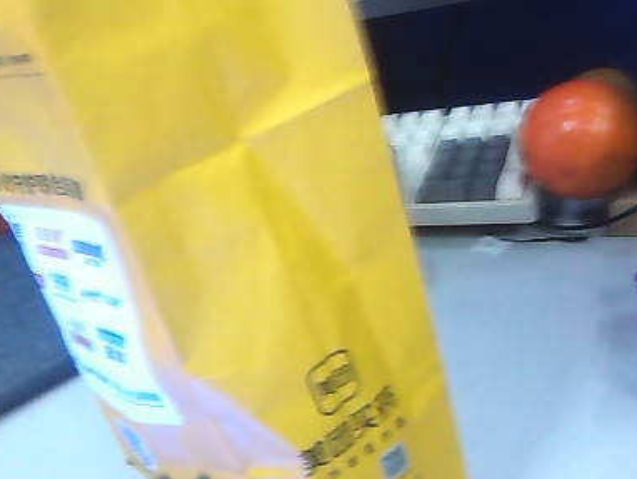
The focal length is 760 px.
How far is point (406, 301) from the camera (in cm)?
27.9
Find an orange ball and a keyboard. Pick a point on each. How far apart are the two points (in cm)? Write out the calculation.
Orange ball: at (582, 129), depth ~ 47.9 cm
Keyboard: at (461, 167), depth ~ 57.3 cm
Offset in the image plane ~ 5.4 cm
Depth offset = 57.3 - 47.9 = 9.4 cm
Total distance = sqrt(offset in the image plane**2 + depth offset**2) = sqrt(5.4**2 + 9.4**2) = 10.8 cm
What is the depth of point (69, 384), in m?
0.529
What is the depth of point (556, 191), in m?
0.505
